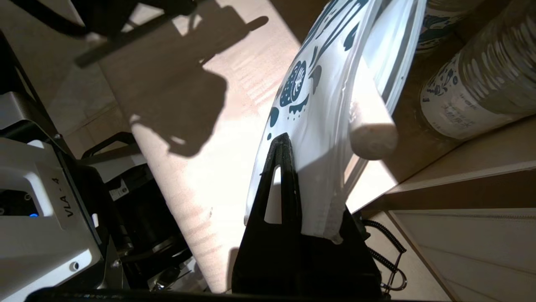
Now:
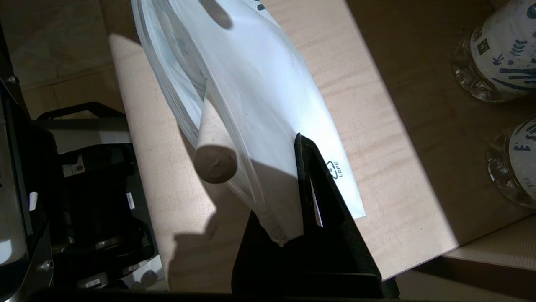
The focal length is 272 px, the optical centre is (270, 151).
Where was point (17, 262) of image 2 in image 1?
[97, 263]
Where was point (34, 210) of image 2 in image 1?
[98, 226]
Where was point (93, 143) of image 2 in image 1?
[129, 167]
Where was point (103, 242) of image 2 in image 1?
[158, 246]
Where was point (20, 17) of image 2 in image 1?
[46, 75]
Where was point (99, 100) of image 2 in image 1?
[125, 129]
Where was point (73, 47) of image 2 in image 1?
[92, 88]
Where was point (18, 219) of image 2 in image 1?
[89, 234]
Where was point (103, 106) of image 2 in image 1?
[128, 134]
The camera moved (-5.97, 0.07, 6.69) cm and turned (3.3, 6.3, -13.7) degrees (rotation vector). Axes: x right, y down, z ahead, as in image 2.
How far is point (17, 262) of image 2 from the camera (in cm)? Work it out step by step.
Match in image 1: (97, 263)
Lens distortion: small
Without the rotation = (97, 263) rotated by (-3.3, -6.3, 13.7) degrees = (20, 239)
Parallax in y = 239 - 262 = -23 px
Pixels from centre = 239 - 151 = 88 px
Depth = (focal length × move down - pixels from centre × move ahead) / parallax = (272 × 0.07 - 88 × 6.69) / (-23) = (19.04 - 588.72) / (-23) = -569.68 / (-23) = 24.8 cm
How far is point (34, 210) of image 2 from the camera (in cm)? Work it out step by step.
Match in image 1: (98, 226)
Lens distortion: small
Without the rotation = (98, 226) rotated by (-3.3, -6.3, 13.7) degrees = (33, 199)
Parallax in y = 199 - 210 = -11 px
Pixels from centre = 199 - 151 = 48 px
Depth = (focal length × move down - pixels from centre × move ahead) / parallax = (272 × 0.07 - 48 × 6.69) / (-11) = (19.04 - 321.12) / (-11) = -302.08 / (-11) = 27.5 cm
